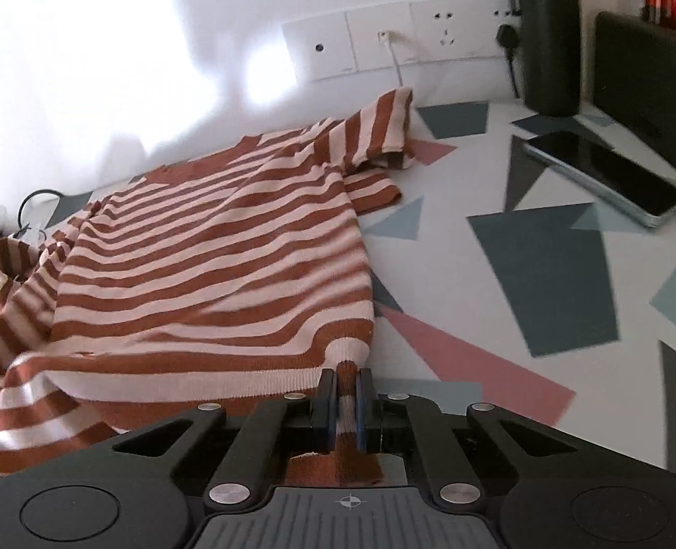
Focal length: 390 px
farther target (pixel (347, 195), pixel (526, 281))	pixel (347, 195)
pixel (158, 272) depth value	27.5 cm
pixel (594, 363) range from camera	18.2 cm
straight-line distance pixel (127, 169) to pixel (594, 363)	66.0 cm
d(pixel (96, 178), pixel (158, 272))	44.3 cm
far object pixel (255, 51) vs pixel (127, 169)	pixel (127, 169)
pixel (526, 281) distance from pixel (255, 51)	44.7 cm
